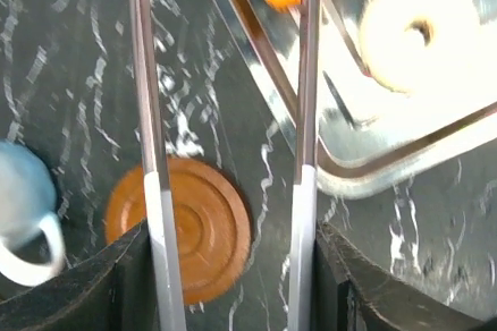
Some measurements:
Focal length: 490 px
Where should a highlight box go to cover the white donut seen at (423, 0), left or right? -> right
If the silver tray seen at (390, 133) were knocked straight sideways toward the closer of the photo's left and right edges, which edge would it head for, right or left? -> right
